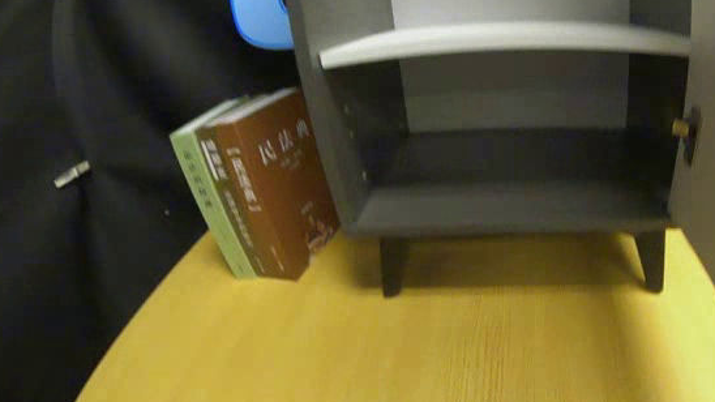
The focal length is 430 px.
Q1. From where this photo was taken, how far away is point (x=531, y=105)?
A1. 63.1 cm

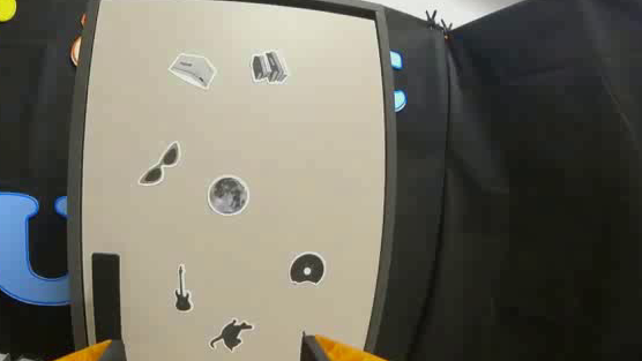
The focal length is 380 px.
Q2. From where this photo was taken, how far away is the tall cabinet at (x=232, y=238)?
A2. 37.8 cm

